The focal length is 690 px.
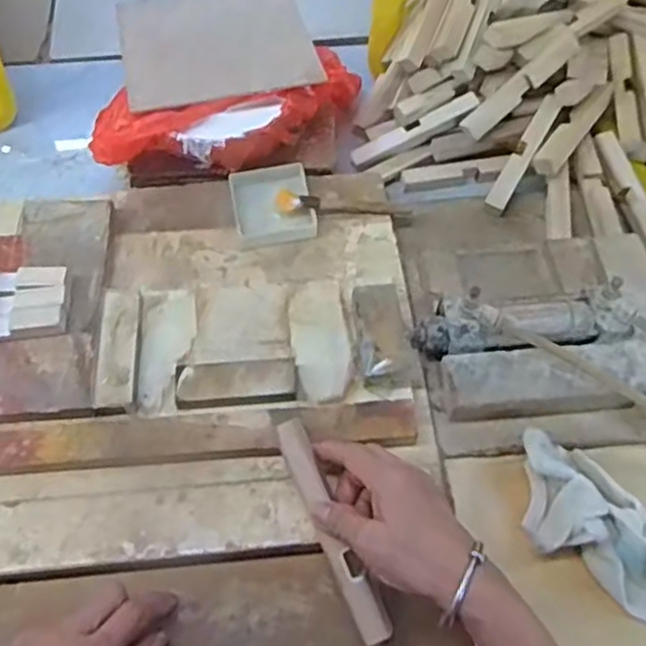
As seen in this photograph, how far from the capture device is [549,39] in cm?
66.6

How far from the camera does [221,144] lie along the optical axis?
593mm

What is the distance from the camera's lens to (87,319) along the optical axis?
1.836ft

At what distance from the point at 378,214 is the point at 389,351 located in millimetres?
147

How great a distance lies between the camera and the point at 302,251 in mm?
611

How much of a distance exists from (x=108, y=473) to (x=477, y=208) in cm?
40.6

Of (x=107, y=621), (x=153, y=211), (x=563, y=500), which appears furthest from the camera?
(x=153, y=211)

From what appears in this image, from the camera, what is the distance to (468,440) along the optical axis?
21.96 inches

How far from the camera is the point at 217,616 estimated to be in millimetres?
506

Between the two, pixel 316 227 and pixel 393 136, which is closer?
pixel 316 227

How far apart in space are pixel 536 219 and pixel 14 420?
492mm

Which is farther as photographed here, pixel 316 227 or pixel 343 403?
pixel 316 227

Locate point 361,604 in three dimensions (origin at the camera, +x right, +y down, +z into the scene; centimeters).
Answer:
(2.5, 18.1, 47.8)

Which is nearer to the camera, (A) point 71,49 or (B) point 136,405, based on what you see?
(B) point 136,405

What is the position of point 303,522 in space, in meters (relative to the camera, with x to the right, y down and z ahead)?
(-0.015, 0.139, 0.512)

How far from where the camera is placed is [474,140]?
0.683 meters

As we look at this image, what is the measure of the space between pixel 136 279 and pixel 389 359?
22.8cm

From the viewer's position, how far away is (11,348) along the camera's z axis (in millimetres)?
543

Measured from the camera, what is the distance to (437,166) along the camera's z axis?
70.0 cm

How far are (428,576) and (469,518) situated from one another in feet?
0.385

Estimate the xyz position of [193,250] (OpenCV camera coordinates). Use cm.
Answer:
(-11.7, -6.6, 61.3)

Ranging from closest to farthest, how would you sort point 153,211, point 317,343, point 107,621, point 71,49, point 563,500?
1. point 107,621
2. point 563,500
3. point 317,343
4. point 153,211
5. point 71,49

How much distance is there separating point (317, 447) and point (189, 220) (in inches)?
9.89
